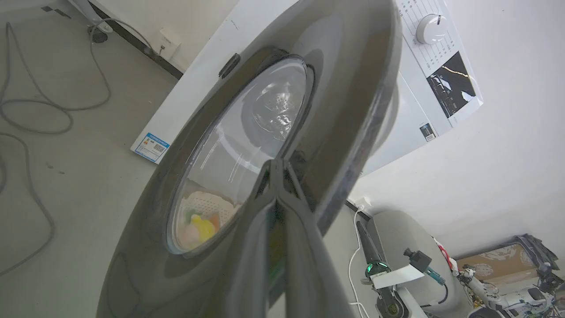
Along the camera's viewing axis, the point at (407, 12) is 42 cm out.
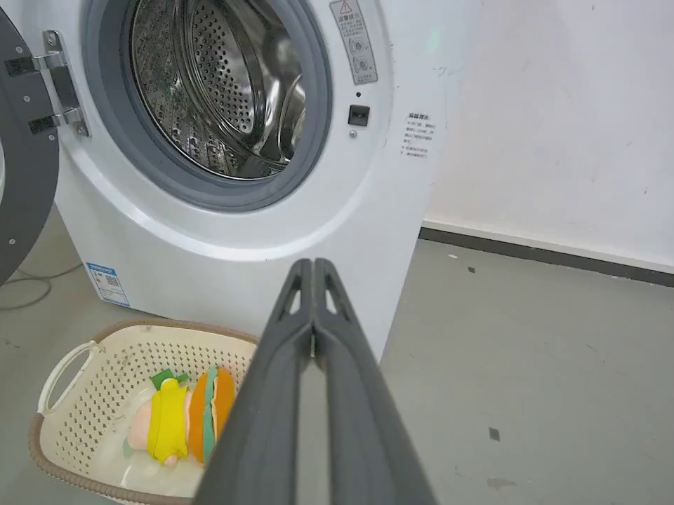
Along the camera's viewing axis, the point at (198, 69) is 75 cm out.
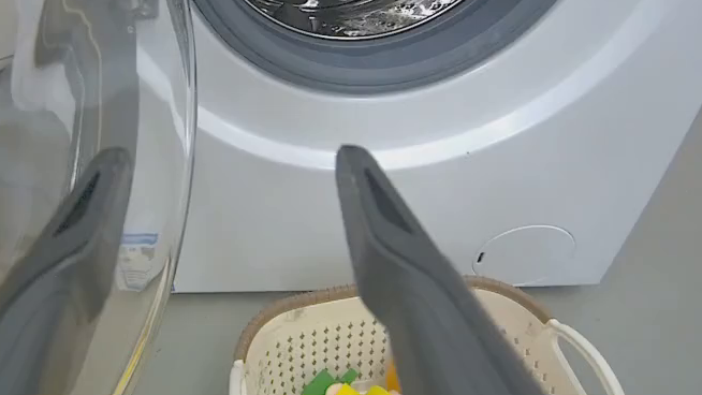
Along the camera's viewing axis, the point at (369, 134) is 53 cm out.
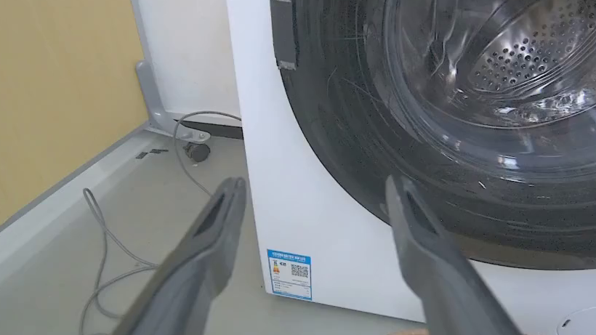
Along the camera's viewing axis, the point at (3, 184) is 72 cm out.
